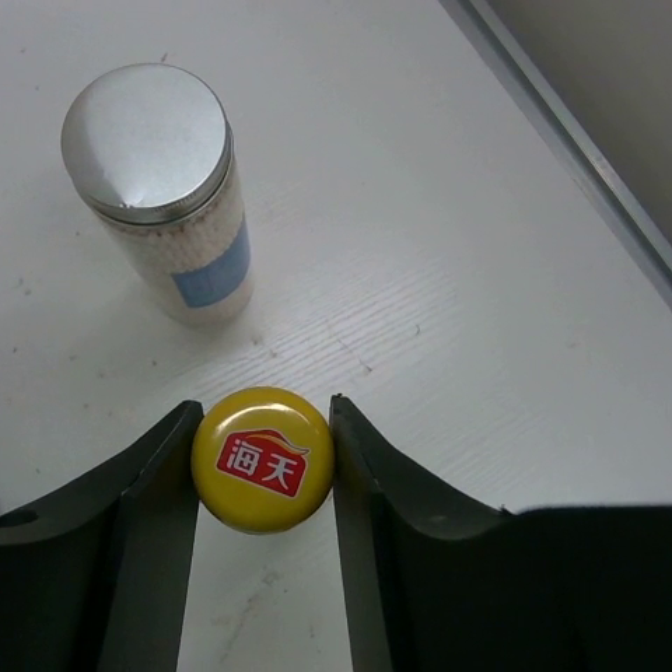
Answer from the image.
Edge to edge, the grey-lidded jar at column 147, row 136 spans 5 cm.
